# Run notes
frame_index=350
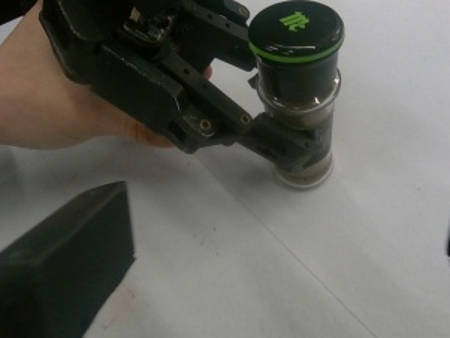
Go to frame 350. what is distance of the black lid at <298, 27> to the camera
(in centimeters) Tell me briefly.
About 13.2 cm from the camera.
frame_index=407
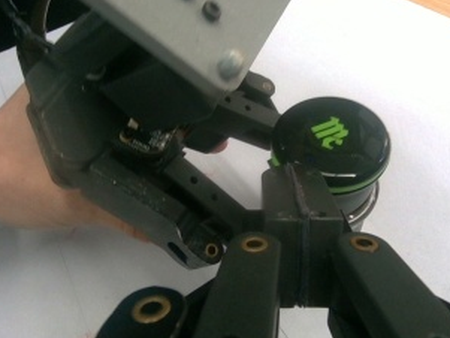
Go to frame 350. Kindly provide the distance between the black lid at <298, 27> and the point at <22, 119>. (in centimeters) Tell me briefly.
Roughly 13.9 cm.
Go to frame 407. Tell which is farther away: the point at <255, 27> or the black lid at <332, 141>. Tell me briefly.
The black lid at <332, 141> is the farther one.
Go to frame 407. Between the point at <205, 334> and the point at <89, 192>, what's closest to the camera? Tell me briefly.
The nearer one is the point at <205, 334>.
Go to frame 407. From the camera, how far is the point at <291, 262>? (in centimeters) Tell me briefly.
8.9 cm, roughly.
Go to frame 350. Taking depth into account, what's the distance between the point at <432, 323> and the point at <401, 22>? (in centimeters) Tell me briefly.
Straight line: 25.6 cm.
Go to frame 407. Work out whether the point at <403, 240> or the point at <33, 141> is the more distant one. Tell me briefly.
The point at <403, 240> lies farther out.
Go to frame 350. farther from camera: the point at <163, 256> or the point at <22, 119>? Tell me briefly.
the point at <163, 256>
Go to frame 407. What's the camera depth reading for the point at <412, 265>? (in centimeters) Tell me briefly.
Depth: 17.6 cm.
